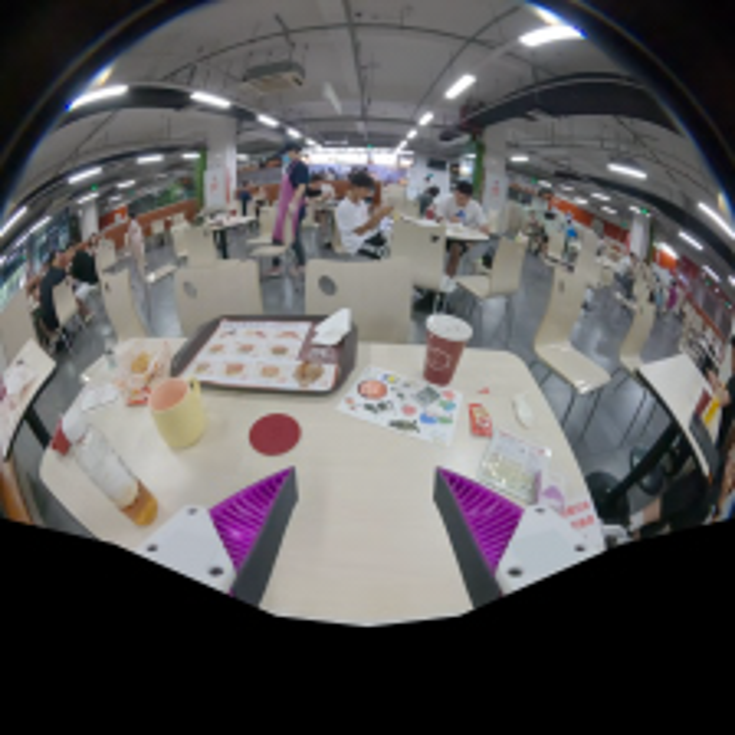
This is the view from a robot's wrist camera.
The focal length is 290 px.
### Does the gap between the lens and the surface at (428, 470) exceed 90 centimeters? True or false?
false

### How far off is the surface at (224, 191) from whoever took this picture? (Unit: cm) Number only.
533

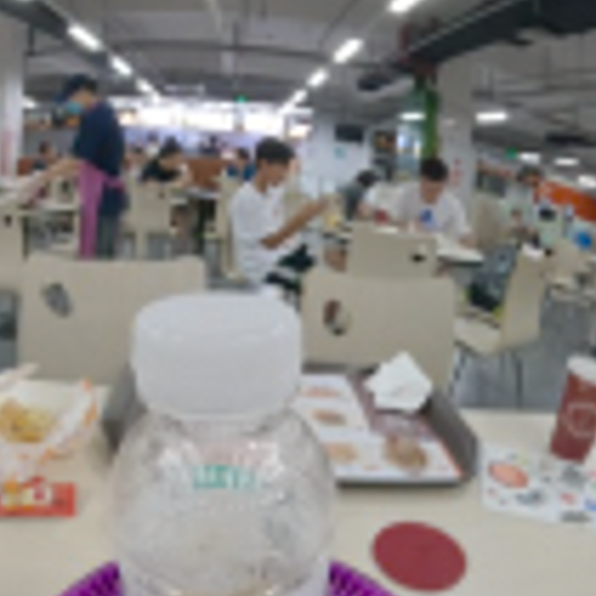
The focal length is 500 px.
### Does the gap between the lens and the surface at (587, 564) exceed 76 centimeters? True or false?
false

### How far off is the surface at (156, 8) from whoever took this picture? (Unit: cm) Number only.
566

